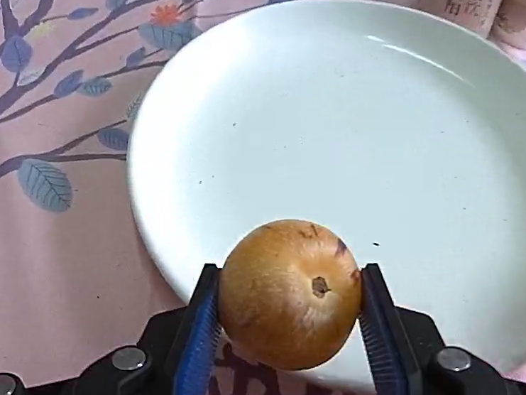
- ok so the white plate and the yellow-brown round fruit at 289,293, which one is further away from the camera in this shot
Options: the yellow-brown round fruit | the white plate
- the white plate
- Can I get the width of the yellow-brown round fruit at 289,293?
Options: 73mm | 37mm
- 37mm
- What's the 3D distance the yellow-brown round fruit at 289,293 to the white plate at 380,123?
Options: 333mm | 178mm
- 178mm
